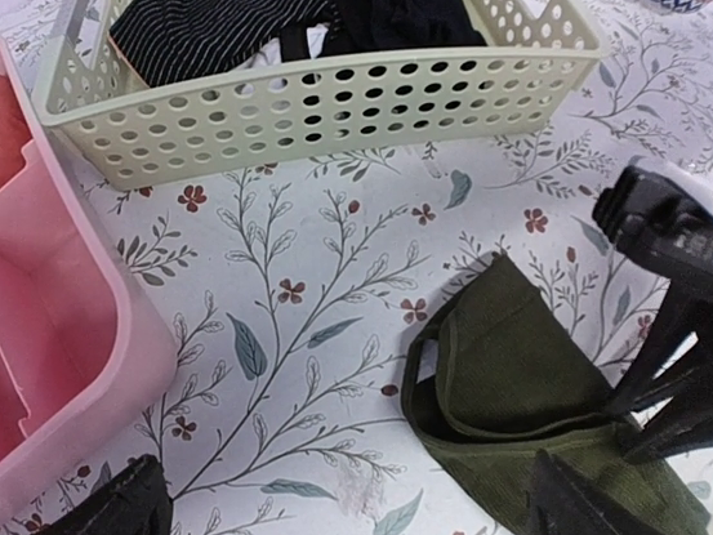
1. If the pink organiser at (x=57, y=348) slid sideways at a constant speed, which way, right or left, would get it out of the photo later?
Right
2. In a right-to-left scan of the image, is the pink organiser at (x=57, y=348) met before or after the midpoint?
After
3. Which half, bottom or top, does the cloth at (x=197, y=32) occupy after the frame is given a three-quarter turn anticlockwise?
Top
